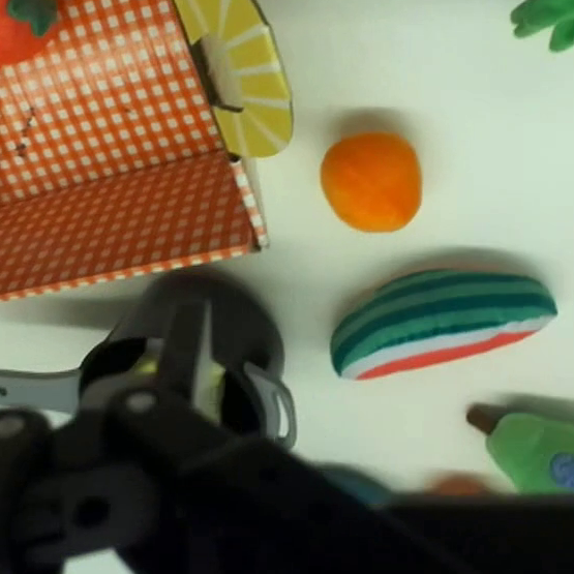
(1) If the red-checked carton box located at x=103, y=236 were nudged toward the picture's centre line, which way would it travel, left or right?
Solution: right
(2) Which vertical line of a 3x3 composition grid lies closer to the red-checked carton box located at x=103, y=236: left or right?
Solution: left
